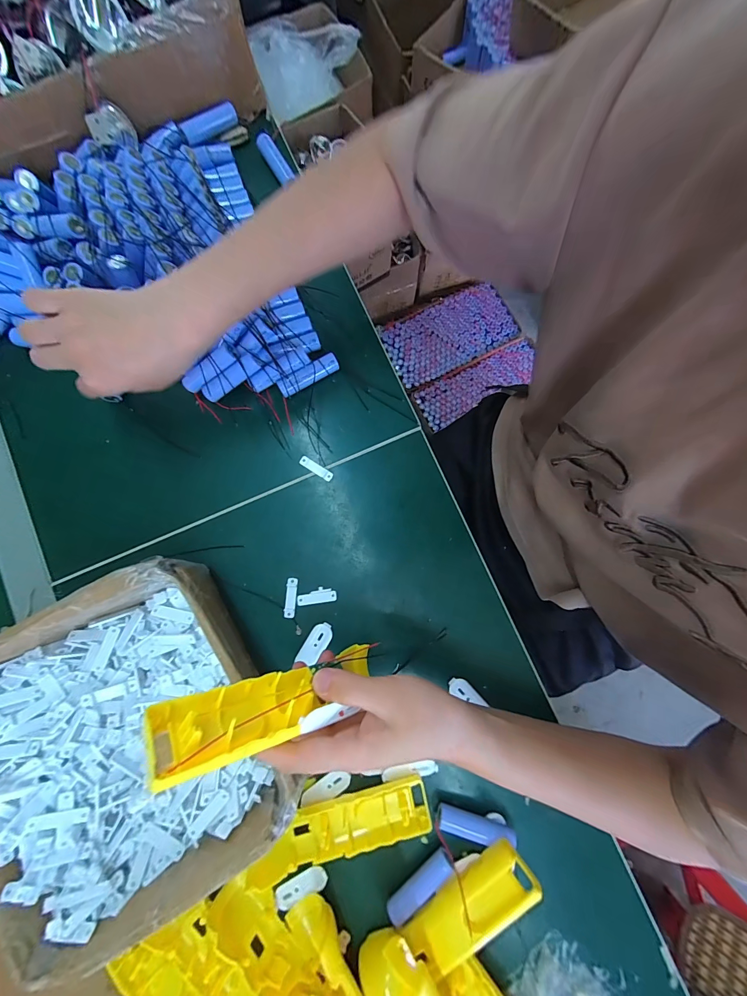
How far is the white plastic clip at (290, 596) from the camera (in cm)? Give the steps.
Edges: (293, 577), (288, 619)
Real size: about 4.1 cm
Size in pixels = sqrt((293 - 288)^2 + (619 - 577)^2) = 42 px
Focal length: about 350 px
Distance = focal length * real size / size in pixels = 350 * 4.1 / 42 = 34.2 cm
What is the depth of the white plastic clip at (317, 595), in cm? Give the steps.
Edges: (297, 599), (336, 593)
Real size: about 3.9 cm
Size in pixels = sqrt((336 - 297)^2 + (599 - 593)^2) = 39 px
Distance = focal length * real size / size in pixels = 350 * 3.9 / 39 = 35.0 cm
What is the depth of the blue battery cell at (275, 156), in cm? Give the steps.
Edges: (259, 134), (289, 182)
Real size: about 6.3 cm
Size in pixels = sqrt((289 - 259)^2 + (182 - 134)^2) = 57 px
Distance = focal length * real size / size in pixels = 350 * 6.3 / 57 = 38.7 cm
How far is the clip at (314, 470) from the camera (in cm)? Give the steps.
Edges: (300, 459), (332, 479)
Real size: about 3.9 cm
Size in pixels = sqrt((332 - 300)^2 + (479 - 459)^2) = 38 px
Distance = focal length * real size / size in pixels = 350 * 3.9 / 38 = 35.9 cm
